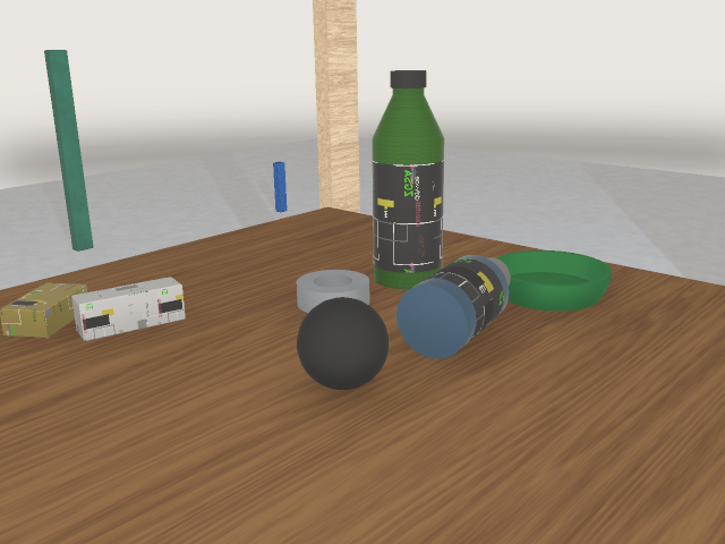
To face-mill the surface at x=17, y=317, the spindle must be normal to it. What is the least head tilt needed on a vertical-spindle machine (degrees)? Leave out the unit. 90
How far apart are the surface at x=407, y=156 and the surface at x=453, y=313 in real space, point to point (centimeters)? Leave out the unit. 16.9
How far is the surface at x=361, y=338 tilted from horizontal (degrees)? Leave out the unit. 63
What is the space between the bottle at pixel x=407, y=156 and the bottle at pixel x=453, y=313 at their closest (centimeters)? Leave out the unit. 5.3
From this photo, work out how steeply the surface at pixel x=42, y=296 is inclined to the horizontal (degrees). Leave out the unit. 0
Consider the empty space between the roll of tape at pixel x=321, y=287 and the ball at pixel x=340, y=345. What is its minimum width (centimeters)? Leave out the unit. 9.1
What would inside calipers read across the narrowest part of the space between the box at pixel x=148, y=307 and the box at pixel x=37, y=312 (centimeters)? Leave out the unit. 1.4
